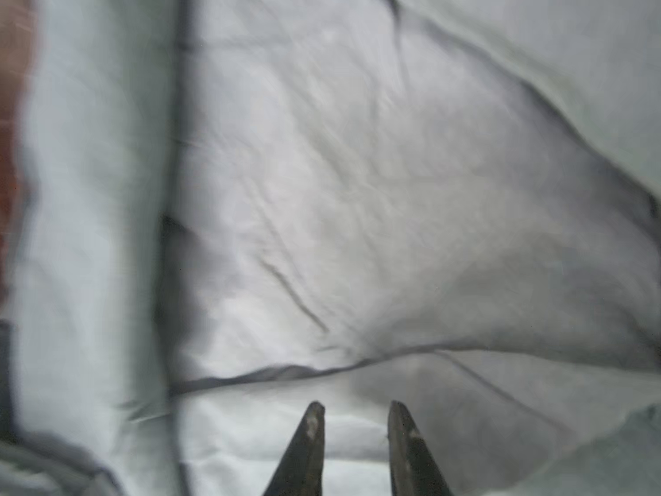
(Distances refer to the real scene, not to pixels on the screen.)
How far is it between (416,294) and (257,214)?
6.9cm

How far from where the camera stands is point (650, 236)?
0.080 meters

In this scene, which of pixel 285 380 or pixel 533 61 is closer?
pixel 533 61

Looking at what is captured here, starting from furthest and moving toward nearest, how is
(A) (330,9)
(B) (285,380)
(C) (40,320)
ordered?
(C) (40,320), (B) (285,380), (A) (330,9)

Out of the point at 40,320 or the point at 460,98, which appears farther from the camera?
the point at 40,320

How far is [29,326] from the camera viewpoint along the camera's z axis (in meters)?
0.153

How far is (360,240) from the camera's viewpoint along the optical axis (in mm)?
111

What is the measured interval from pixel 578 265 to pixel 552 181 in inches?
1.02

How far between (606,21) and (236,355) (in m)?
0.163

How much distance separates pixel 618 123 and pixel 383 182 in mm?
68

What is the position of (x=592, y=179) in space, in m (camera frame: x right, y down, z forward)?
(0.078, -0.019, 0.083)

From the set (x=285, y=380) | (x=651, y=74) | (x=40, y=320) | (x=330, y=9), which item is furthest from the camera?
(x=40, y=320)

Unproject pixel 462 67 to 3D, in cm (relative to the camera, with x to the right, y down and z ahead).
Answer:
(4.2, -5.3, 9.0)

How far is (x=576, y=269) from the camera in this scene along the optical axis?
0.088m

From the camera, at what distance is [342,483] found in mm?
123

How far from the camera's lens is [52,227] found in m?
0.131

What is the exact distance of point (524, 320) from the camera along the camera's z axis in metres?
0.092

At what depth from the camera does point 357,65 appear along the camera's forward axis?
0.342 feet

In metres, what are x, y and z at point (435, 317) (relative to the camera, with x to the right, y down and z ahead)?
(0.037, 0.023, 0.103)

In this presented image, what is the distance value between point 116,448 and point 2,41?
0.253 m

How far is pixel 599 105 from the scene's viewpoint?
3.04 inches

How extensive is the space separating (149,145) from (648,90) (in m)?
0.165

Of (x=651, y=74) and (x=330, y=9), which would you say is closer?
(x=651, y=74)
